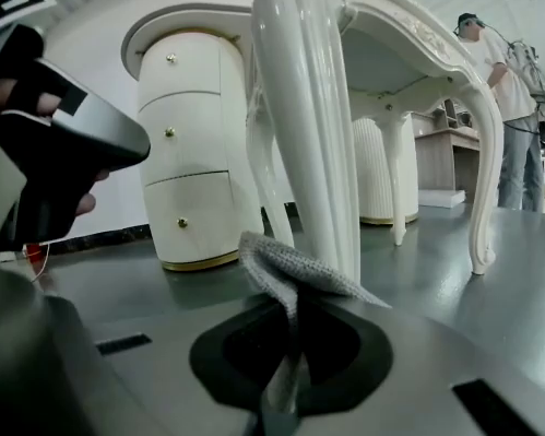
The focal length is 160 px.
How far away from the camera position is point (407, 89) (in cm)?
21.5

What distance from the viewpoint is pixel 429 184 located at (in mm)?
801

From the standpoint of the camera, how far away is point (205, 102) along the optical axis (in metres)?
0.371

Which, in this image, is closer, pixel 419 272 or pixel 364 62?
pixel 364 62

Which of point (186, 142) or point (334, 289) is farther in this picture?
point (186, 142)

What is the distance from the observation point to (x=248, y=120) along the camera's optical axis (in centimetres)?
26.3

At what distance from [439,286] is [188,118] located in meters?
0.651

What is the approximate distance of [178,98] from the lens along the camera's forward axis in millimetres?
341

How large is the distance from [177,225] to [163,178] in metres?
0.125

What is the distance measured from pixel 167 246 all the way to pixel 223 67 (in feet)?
1.778

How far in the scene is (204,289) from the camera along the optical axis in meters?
0.357

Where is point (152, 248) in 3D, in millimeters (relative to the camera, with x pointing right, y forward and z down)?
(-577, 715, 152)

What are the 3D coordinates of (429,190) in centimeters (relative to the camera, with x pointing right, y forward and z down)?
(102.7, 78.2, -16.4)

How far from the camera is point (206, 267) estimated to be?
44.6 centimetres

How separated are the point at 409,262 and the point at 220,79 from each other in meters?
0.684

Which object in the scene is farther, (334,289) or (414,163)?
(414,163)

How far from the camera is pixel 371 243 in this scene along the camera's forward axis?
1.393 feet

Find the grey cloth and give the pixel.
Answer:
(280, 260)
